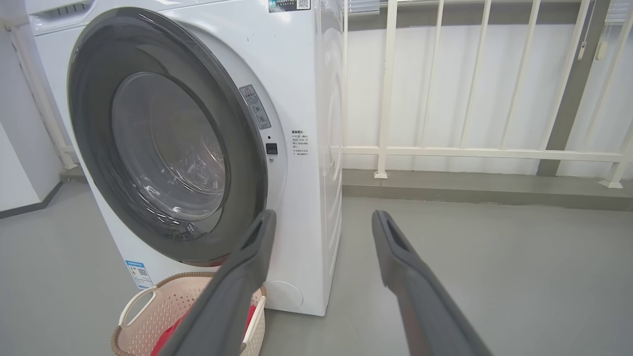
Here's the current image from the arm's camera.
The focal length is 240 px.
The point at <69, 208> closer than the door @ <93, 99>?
No.
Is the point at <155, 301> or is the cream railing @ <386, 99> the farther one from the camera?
The cream railing @ <386, 99>.
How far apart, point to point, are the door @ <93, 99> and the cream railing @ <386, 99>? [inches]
44.0in.
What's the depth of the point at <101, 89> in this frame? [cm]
45.9cm.
